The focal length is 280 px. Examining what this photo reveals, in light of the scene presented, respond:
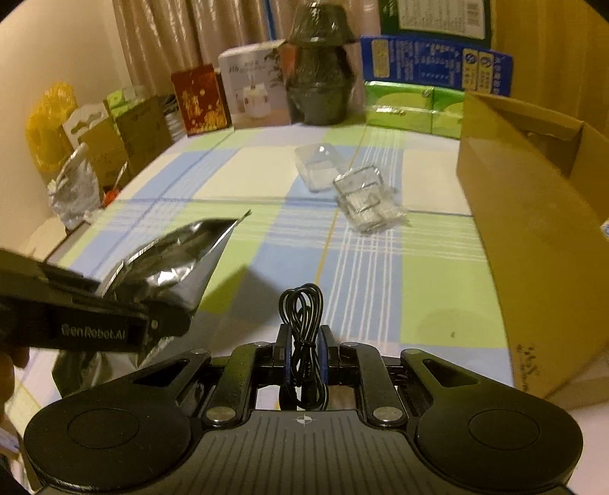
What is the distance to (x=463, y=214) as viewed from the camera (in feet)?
0.976

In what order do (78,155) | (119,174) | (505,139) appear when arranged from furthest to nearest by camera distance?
(119,174), (78,155), (505,139)

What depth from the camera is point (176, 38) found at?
1.123 meters

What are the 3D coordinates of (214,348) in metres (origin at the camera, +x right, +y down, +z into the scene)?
(-0.072, 0.068, 0.213)

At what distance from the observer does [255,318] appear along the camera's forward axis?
0.231 metres

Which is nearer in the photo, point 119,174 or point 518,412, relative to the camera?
point 518,412

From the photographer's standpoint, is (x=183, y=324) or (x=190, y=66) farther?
(x=190, y=66)

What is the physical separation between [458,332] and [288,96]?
0.518 meters

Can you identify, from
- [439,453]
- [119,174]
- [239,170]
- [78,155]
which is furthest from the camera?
[119,174]

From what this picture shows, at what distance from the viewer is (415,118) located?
0.452 meters

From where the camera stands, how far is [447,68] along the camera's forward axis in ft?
1.183

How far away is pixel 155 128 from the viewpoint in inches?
44.86

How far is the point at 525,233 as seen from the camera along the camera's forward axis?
0.159m

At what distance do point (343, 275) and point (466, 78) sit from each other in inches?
16.75

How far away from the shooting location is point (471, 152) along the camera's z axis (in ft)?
0.905

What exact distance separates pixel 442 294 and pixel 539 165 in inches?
5.32

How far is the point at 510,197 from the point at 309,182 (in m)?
0.257

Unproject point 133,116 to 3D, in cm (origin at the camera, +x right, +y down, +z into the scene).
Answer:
(-74.6, -64.3, 96.5)

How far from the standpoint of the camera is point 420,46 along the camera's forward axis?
35.3cm

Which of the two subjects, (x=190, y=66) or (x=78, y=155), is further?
(x=190, y=66)

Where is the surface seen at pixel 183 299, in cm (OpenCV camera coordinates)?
(-7.8, 2.3, 17.2)

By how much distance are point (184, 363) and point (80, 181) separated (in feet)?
4.029

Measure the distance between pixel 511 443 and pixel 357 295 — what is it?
19.9 cm
